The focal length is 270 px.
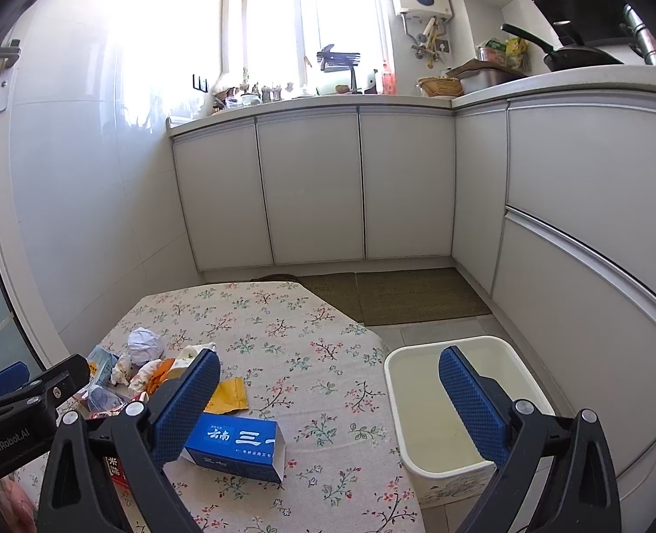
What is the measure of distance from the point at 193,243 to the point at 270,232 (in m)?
0.391

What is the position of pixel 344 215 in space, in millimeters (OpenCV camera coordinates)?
(67, -207, 1090)

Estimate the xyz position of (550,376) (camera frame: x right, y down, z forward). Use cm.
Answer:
(54.9, 26.4, 45.0)

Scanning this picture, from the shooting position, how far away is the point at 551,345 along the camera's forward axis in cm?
46.7

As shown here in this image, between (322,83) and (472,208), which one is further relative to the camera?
(322,83)

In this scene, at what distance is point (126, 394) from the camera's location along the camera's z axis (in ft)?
1.041

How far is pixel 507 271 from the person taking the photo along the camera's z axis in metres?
0.688

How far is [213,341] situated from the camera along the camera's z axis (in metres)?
0.447

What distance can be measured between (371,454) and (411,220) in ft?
3.236

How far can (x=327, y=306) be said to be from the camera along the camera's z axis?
54.6cm

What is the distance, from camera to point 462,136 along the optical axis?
87.3cm

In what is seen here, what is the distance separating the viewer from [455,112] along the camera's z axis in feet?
2.871

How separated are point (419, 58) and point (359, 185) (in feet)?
3.447

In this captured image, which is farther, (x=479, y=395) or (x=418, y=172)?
(x=418, y=172)

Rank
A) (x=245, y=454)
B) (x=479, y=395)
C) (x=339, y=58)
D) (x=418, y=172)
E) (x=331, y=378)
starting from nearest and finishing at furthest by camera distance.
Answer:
(x=479, y=395) → (x=245, y=454) → (x=331, y=378) → (x=418, y=172) → (x=339, y=58)

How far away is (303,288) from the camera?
60.9 cm

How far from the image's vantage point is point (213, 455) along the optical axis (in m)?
0.213

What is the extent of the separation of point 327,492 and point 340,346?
246mm

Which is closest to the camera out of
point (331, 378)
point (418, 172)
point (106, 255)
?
point (331, 378)

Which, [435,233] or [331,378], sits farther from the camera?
[435,233]

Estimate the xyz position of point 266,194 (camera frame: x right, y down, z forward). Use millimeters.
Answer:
(-250, -294, 1057)

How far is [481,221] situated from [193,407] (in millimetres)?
983

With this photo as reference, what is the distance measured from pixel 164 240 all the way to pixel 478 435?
1.144m
